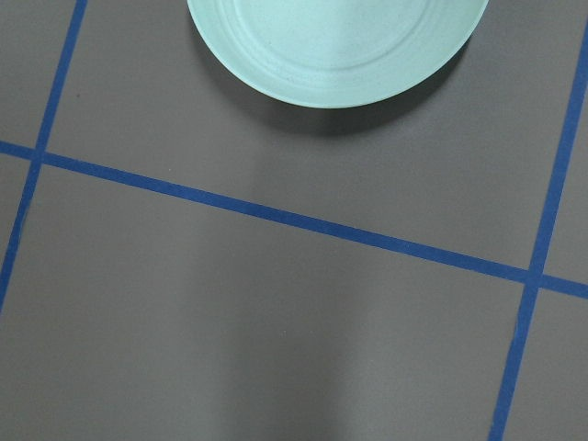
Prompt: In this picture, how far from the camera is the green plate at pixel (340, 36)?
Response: ~13.0 inches

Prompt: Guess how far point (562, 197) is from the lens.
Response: ~12.2 inches

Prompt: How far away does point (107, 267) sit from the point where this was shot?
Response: ~13.7 inches

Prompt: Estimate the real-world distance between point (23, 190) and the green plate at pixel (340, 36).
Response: ~11.5 inches

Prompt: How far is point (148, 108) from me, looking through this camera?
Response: ~13.8 inches

